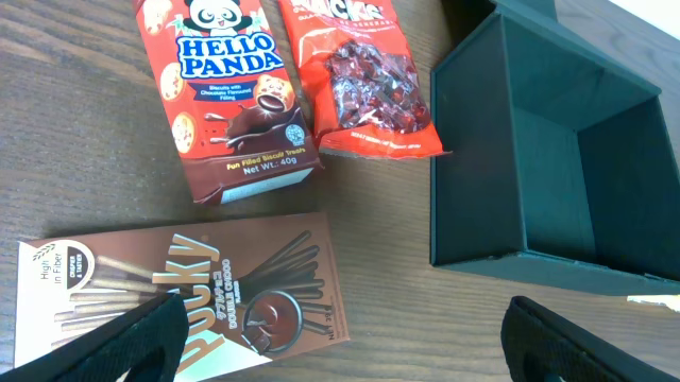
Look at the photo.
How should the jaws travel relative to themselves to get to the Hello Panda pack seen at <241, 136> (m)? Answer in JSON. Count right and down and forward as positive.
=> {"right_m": -0.054, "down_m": -0.017, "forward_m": 0.110}
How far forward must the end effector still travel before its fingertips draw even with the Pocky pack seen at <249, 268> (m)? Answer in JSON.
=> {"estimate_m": 0.077}
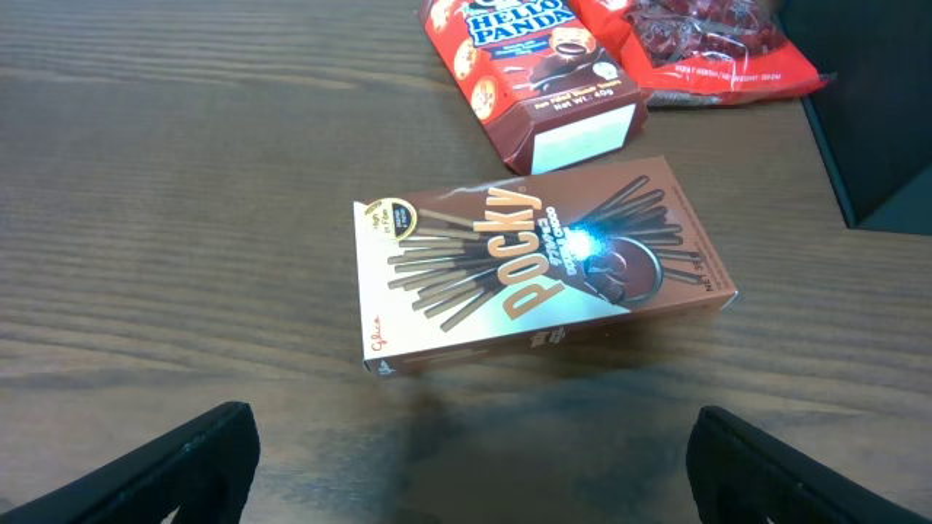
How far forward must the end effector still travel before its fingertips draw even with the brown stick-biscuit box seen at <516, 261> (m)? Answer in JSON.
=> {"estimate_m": 0.104}
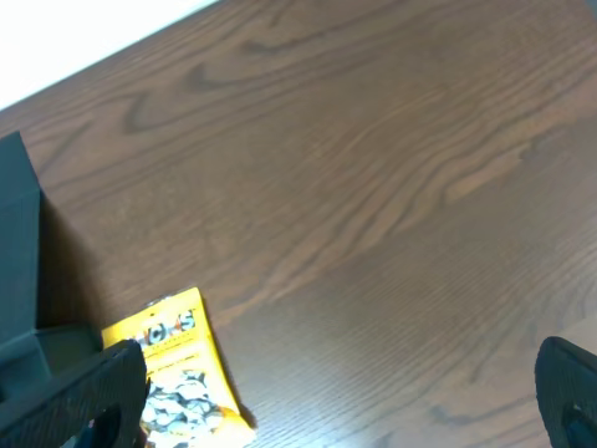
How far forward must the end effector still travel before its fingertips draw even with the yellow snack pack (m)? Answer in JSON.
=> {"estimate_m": 0.216}
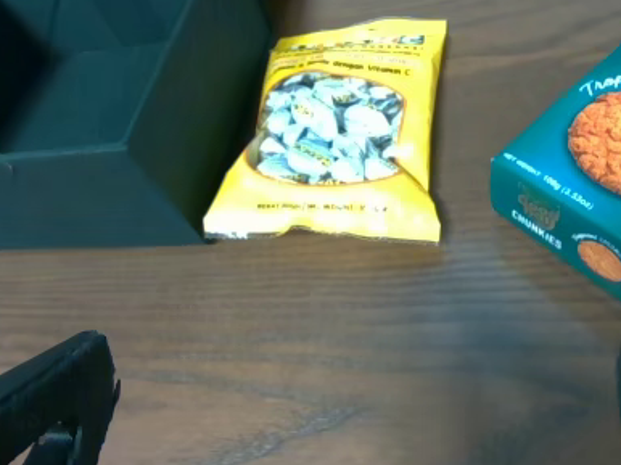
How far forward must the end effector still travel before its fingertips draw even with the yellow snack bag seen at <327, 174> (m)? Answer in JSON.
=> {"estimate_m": 0.155}
